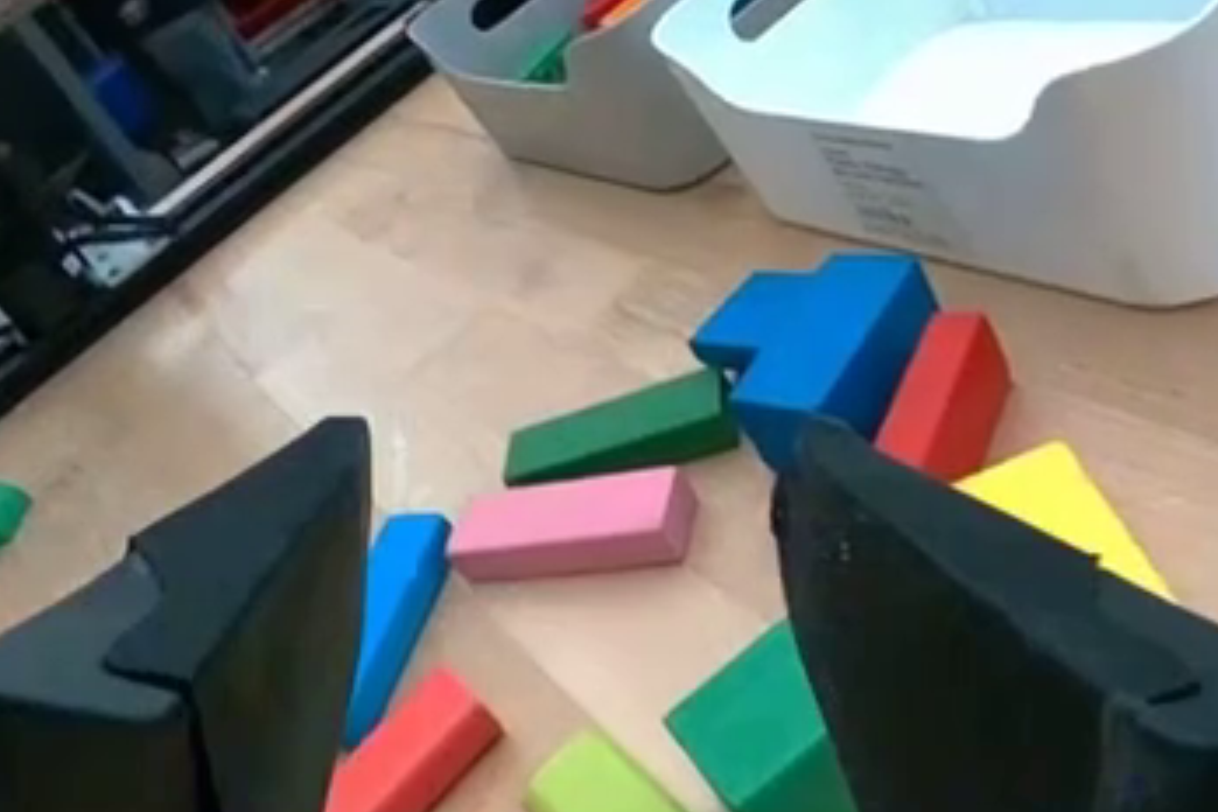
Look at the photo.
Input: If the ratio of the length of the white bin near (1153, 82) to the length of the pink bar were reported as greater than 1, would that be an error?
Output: no
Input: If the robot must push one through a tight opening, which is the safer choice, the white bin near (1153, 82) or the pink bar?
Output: the pink bar
